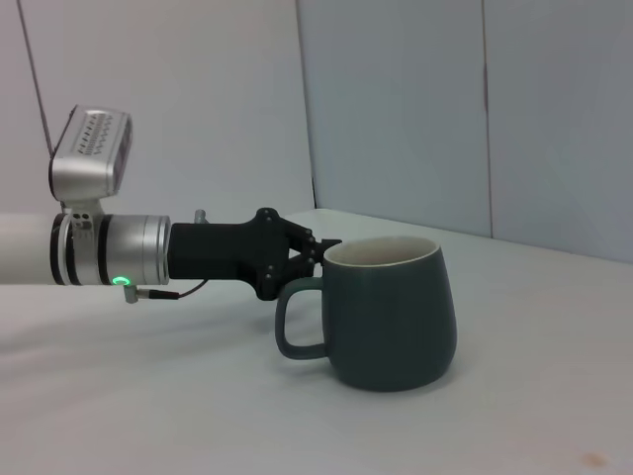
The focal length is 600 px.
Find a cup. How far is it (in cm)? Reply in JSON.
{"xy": [387, 308], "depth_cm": 39.3}
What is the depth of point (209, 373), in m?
0.459
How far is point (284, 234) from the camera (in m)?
0.497
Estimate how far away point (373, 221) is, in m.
0.933
